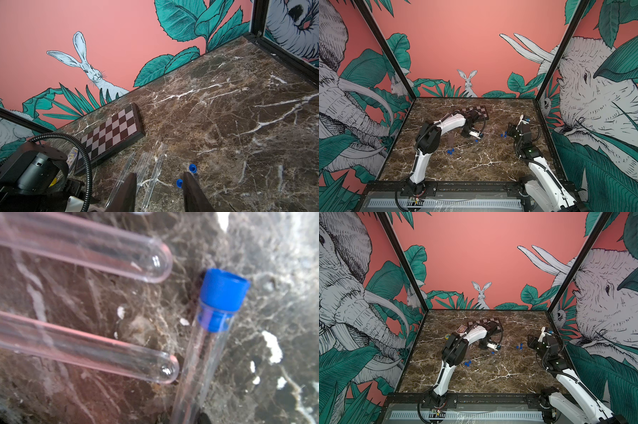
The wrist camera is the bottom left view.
The open tubes at pixel (x=65, y=242) lie to the gripper's left.
Measured along the approach axis, the fingertips are short of the open tubes at pixel (x=65, y=242) by 0.3 in.
The TCP reaches the plugged tube at pixel (x=199, y=363) after a tool-frame translation of 0.4 in right, 1.5 in up and 0.0 in forward.
The up/down offset of the open tubes at pixel (x=65, y=242) from the tool axis, in the tool frame, is 3.5 in up.
